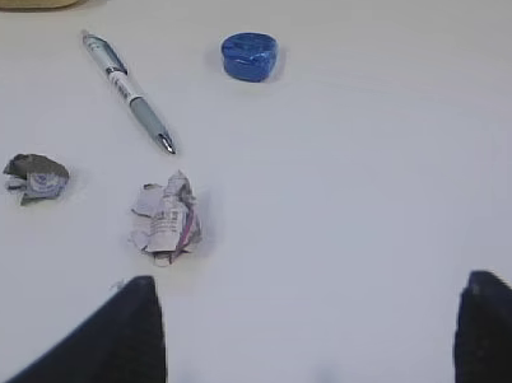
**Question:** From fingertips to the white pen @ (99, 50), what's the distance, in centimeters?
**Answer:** About 40.0 centimeters.

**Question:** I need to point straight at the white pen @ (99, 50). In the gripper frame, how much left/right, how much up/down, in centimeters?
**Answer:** Move the gripper 14.9 centimeters to the left and 4.7 centimeters down.

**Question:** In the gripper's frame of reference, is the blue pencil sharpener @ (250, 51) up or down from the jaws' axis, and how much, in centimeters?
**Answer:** Move the gripper 4.5 centimeters down.

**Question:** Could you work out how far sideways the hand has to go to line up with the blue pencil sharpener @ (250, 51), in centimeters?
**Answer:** From here, 3.5 centimeters to the left.

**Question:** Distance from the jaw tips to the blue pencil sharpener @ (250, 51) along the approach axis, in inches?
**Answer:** I'd say 14.1 inches.

